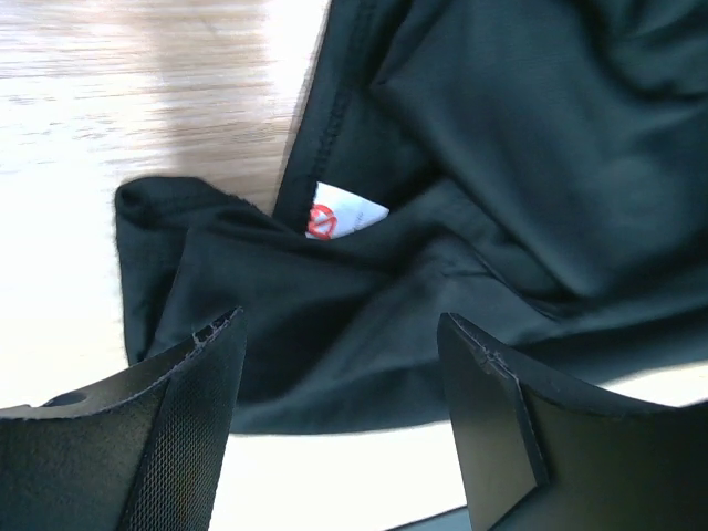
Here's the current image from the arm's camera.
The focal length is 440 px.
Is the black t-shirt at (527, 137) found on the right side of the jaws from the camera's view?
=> yes
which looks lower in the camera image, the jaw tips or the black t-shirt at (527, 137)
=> the jaw tips
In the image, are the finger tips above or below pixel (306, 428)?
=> above
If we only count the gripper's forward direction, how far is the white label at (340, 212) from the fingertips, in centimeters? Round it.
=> ~3 cm
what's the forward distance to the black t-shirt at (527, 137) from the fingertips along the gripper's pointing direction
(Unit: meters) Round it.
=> ~0.04 m
